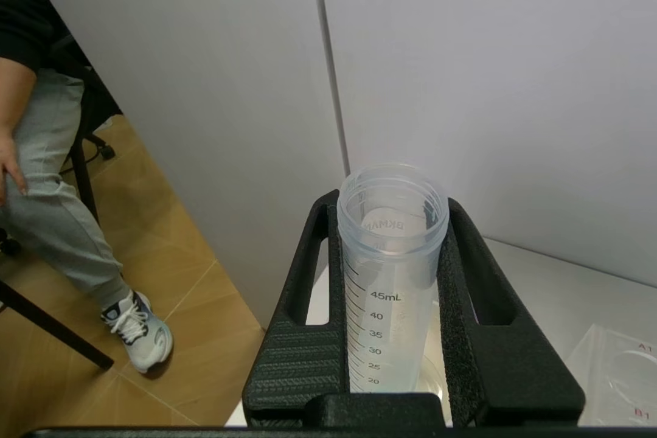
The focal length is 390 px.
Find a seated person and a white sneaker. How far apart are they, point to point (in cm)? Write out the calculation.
Seated person: pixel (28, 164), depth ≈ 93.0 cm
White sneaker: pixel (141, 331), depth ≈ 117.7 cm
Offset in the image plane ≈ 49.3 cm
Depth offset = 117.7 − 93.0 = 24.7 cm
Total distance = √(offset in the image plane² + depth offset²) = √(49.3² + 24.7²) = 55.1 cm
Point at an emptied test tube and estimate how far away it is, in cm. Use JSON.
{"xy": [390, 267], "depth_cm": 10.9}
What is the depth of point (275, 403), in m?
0.066
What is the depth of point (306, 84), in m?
0.353
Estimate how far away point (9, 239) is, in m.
1.680
